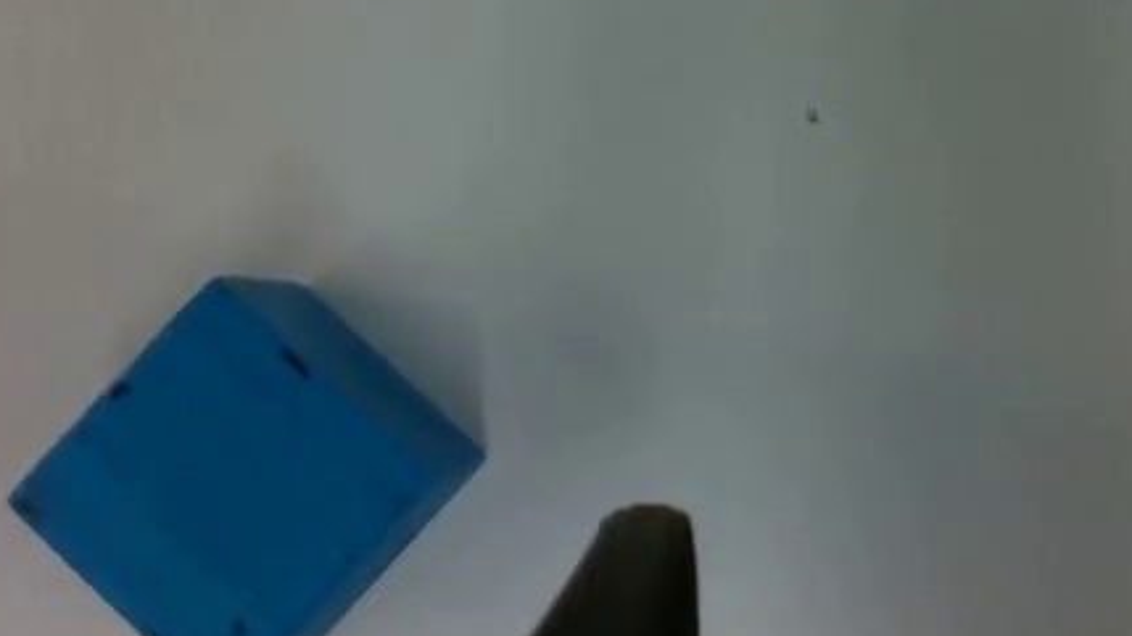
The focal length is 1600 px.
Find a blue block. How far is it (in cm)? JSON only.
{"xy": [244, 484], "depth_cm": 26.0}
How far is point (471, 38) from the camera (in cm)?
31.5
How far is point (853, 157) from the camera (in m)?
0.310
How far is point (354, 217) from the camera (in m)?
0.311
